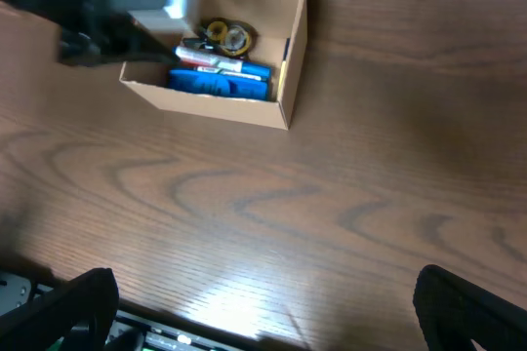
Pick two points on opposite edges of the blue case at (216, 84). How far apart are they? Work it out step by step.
Actual span ≈ 14.2 cm
Edges: (169, 78), (268, 92)
Span in pixels = √((268 − 169)² + (92 − 78)²) = 100 px
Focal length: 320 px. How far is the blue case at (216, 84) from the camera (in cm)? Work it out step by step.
Depth = focal length × actual span ÷ span in pixels = 320 × 14.2 ÷ 100 = 45.4 cm
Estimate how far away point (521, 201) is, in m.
0.364
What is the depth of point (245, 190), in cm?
41.8
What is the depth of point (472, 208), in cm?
37.1
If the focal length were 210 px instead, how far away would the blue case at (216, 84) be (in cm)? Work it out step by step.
Depth = focal length × actual span ÷ span in pixels = 210 × 14.2 ÷ 100 = 29.8 cm
